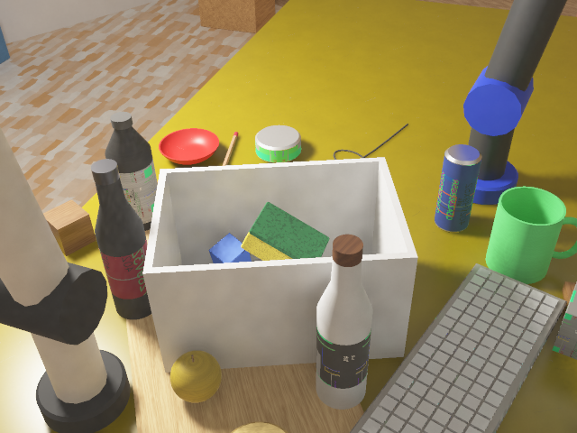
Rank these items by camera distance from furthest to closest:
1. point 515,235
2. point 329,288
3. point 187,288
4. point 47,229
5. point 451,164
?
point 451,164
point 515,235
point 187,288
point 329,288
point 47,229

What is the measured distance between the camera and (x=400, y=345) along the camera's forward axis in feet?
2.576

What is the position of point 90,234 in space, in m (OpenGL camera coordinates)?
(-0.307, -0.027, -0.981)

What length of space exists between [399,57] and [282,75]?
0.288 meters

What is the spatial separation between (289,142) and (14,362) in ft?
1.909

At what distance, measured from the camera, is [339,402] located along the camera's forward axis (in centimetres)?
73.4

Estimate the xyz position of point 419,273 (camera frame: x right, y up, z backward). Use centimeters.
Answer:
(19.1, -8.3, -92.0)

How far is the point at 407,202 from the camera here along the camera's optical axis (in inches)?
41.48

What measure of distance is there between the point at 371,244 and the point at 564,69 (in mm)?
790

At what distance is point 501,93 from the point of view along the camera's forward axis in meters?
0.924

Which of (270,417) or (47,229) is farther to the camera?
(270,417)

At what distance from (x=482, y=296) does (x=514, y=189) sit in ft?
0.532

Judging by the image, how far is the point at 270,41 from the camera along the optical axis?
5.176 feet

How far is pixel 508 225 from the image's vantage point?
85.7 centimetres

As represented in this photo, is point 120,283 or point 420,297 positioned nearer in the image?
point 120,283

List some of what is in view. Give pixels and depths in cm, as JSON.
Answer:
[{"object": "sponge", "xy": [283, 236], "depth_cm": 77.1}, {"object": "block", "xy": [70, 226], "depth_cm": 94.8}, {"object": "bottle", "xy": [133, 166], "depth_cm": 93.1}, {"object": "cube", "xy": [229, 251], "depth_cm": 84.4}]

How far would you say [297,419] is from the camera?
2.406 ft

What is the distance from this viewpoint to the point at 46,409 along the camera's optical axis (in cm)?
71.3
